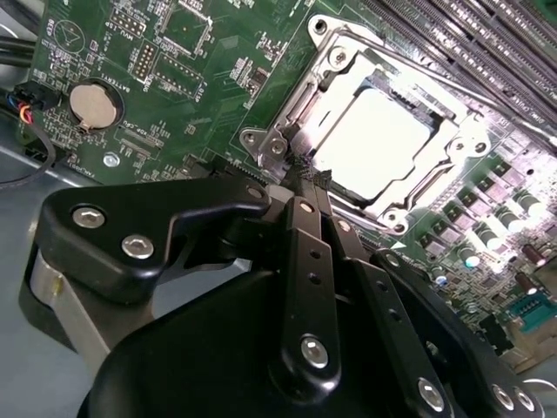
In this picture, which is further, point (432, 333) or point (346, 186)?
point (346, 186)

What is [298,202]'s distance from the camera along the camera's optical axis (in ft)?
0.392

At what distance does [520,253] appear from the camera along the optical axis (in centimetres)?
19.6

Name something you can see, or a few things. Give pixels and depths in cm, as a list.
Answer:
- cpu cover [461,144]: 15.7 cm
- coin battery [91,104]: 14.9 cm

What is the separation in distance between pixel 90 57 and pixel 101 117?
0.024 metres

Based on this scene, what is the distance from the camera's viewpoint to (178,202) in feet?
0.300

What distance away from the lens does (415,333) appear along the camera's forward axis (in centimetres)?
8.0

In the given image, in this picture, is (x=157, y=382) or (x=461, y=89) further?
(x=461, y=89)

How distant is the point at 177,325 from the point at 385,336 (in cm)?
4.4

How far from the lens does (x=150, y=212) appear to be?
0.083m

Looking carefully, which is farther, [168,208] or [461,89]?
[461,89]

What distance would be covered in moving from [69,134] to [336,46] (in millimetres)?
129

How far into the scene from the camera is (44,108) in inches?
5.72

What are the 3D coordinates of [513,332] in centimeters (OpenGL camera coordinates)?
(15.0, -8.0, -21.7)

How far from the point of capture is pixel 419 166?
16.2cm

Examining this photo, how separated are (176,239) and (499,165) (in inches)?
6.18

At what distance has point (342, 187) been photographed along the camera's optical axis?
0.169m

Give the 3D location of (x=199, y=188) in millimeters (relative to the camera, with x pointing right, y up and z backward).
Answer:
(-23, 5, -101)
